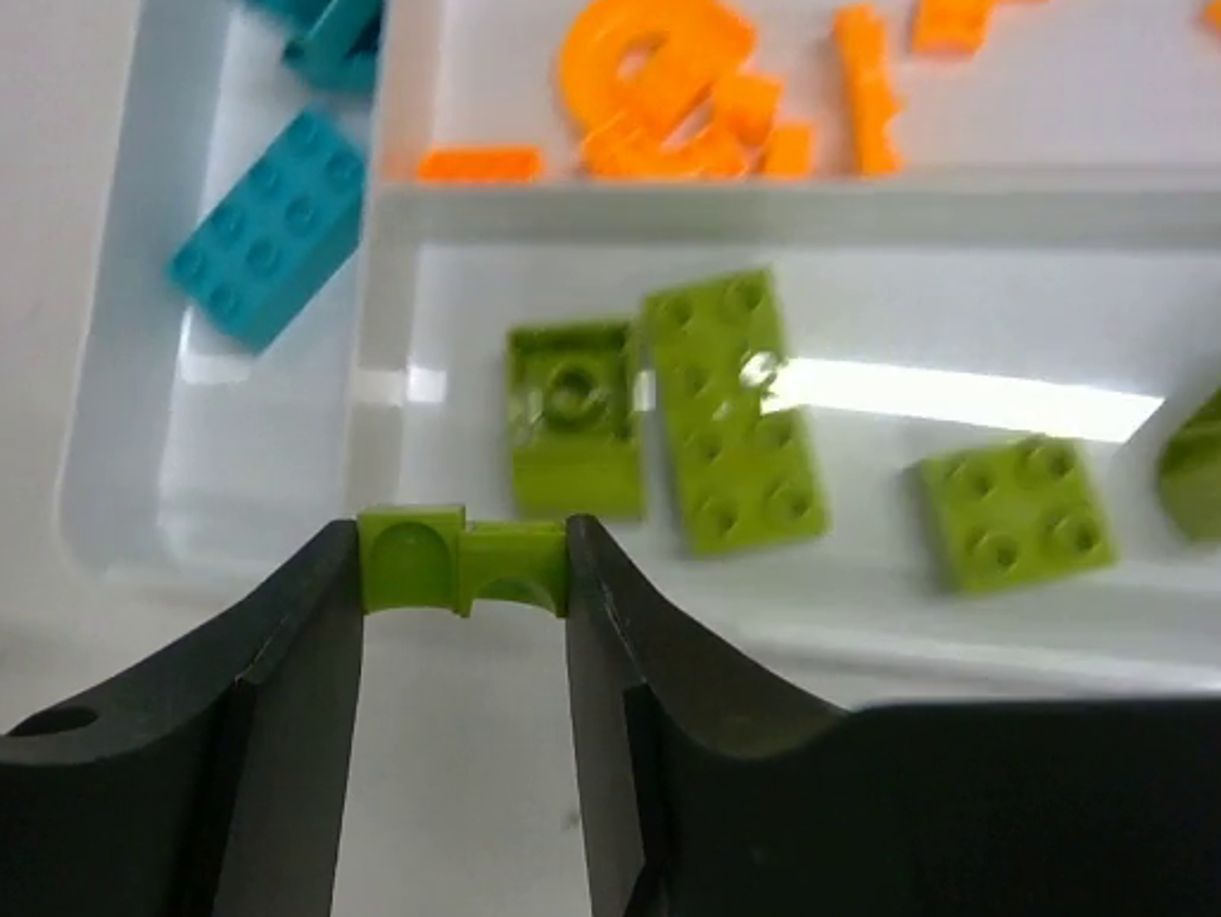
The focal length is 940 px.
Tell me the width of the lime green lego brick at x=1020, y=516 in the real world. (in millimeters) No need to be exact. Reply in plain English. To grasp the lime green lego brick at x=1020, y=516, the gripper must open about 34mm.
